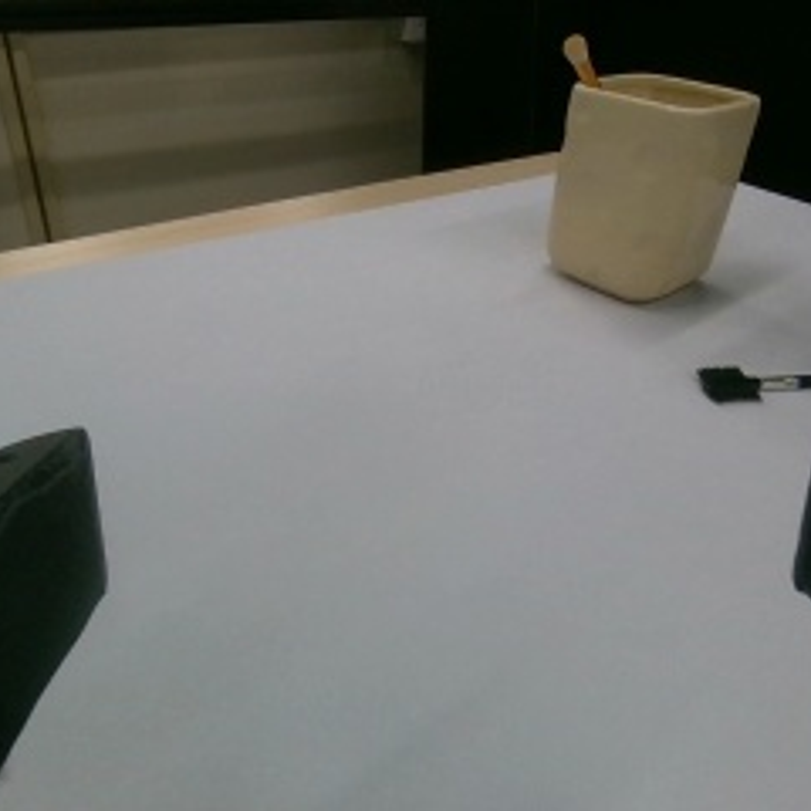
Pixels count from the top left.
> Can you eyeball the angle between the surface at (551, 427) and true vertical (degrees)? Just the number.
90
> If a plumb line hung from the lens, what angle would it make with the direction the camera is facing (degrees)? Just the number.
56
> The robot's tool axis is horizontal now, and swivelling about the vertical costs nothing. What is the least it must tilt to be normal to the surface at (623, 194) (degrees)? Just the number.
0
